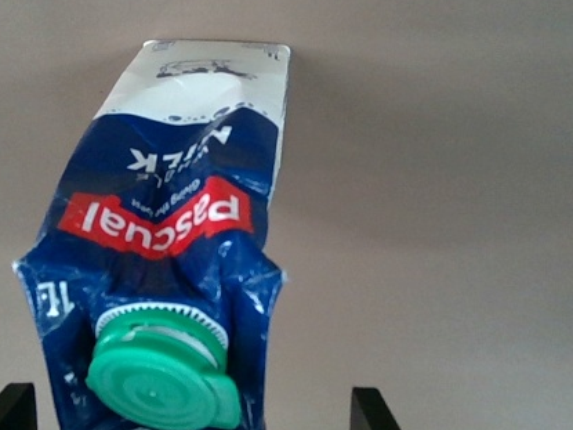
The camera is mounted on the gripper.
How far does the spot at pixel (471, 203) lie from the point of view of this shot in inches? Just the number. 12.6
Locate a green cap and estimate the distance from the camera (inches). (163, 375), 4.3 in
